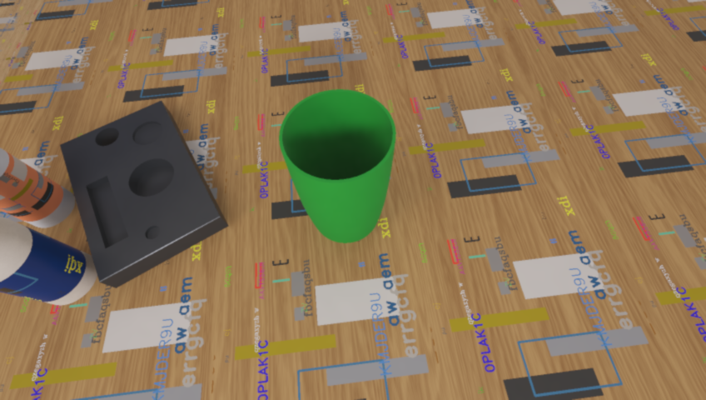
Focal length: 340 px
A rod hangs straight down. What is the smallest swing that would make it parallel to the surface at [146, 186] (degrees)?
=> 90 deg
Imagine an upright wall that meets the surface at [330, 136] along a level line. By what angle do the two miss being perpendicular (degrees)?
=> 89 deg
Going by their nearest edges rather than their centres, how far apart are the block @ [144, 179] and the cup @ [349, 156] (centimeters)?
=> 7.7 cm
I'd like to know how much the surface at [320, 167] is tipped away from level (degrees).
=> 86 deg
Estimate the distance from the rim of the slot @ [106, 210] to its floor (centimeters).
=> 0.7 cm
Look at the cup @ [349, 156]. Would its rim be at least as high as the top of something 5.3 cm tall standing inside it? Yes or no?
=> yes
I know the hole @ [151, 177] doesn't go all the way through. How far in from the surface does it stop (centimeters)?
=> 1.3 cm
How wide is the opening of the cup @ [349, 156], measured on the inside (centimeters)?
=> 7.1 cm
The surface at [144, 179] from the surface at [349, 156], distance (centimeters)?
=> 20.8 cm
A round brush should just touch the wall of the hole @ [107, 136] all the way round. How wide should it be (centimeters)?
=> 2.3 cm
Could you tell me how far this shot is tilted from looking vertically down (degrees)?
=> 27 deg
